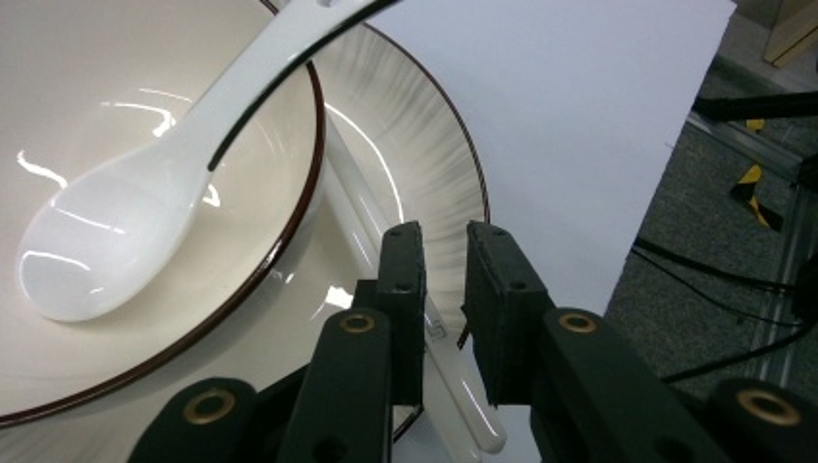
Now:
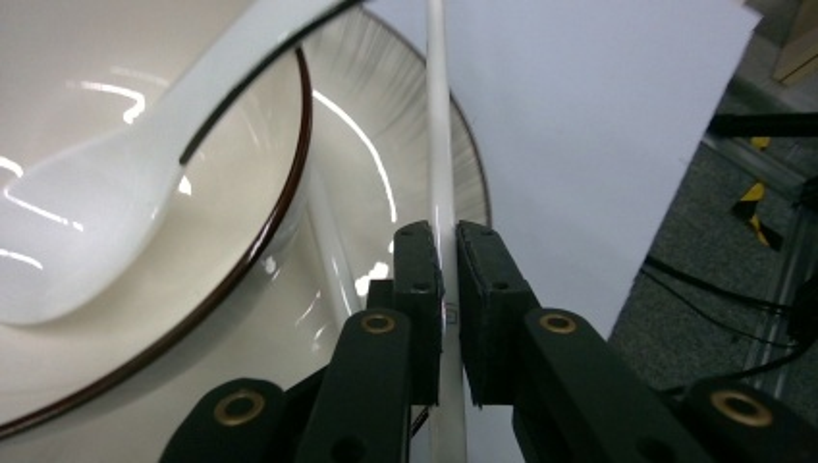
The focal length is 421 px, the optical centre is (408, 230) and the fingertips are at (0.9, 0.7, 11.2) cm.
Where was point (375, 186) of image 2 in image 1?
[380, 183]
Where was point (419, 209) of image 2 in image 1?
[422, 202]
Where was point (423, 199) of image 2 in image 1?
[424, 195]
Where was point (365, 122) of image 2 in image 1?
[367, 124]
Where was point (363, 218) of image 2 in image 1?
[371, 214]
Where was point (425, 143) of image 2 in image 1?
[424, 141]
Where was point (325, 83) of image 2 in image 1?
[329, 92]
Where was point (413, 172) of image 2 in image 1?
[414, 169]
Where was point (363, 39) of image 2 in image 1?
[362, 48]
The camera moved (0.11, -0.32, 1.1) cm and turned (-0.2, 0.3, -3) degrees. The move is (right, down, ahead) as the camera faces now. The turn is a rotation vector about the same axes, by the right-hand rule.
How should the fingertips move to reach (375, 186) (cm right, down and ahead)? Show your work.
Same point in image 1: (380, 183)
Lens distortion: small
With the camera's turn undone = (380, 183) rotated by (0.2, -0.3, 3) degrees = (380, 180)
Shift in y = 180 − 186 = -6 px, too small to triangulate
Depth by eye ≈ 14.7 cm
Right of the camera = (x − centre x) × depth / focal length = (375 − 408) × 14.7 / 421 = -1.2 cm
Down from the camera = (y − centre y) × depth / focal length = (186 − 230) × 14.7 / 421 = -1.5 cm
Offset = (right, down, depth) − fingertips = (-1.2, -1.5, 14.7) − (0.9, 0.7, 11.2) = (-2.1, -2.2, 3.5) cm
Between the fingers? no
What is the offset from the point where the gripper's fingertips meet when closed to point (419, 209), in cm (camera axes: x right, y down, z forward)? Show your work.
Same point in image 1: (422, 202)
Lens distortion: small
With the camera's turn undone = (422, 202) rotated by (0.2, -0.3, 3) degrees = (421, 201)
Shift in y = 201 − 209 = -8 px, too small to triangulate
Depth by eye ≈ 14.0 cm
Right of the camera = (x − centre x) × depth / focal length = (419 − 408) × 14.0 / 421 = 0.4 cm
Down from the camera = (y − centre y) × depth / focal length = (209 − 230) × 14.0 / 421 = -0.7 cm
Offset = (right, down, depth) − fingertips = (0.4, -0.7, 14.0) − (0.9, 0.7, 11.2) = (-0.5, -1.4, 2.8) cm
Between the fingers? no
